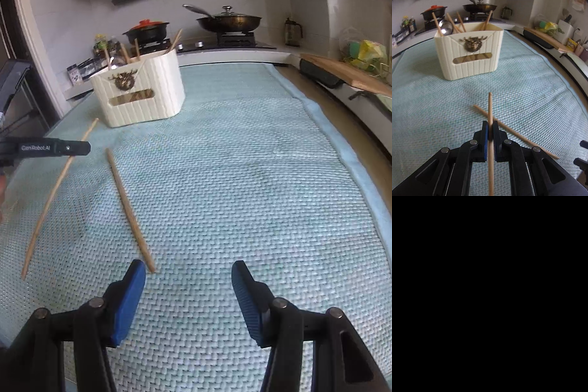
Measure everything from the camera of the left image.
### Find the real distance, not the image one, between the teal mat located at <256, 181> and the holder located at <139, 90>.
Looks like 10.4 inches.

### Measured from the camera, is the teal mat located at <256, 181> farther than the holder located at <139, 90>? True or false?
false

### Depth of the spot at <44, 150> from the viewer?
Estimated at 5.2 inches.

### Find the distance between the spot at <320, 186> and the camera.
Roughly 8.0 inches.

### Which one is more distant from the lens: the spot at <139, 68> or the spot at <328, 215>?
The farther one is the spot at <139, 68>.

### What's the difference between how far the spot at <19, 175> is and how far the spot at <336, 234> is from the camera?
Roughly 7.9 inches.

### i need the depth for the spot at <327, 206>
It's about 7.3 inches away.

### Give me the direct distance from the spot at <44, 150> to the spot at <19, 175>.
Roughly 15.6 inches in a straight line.

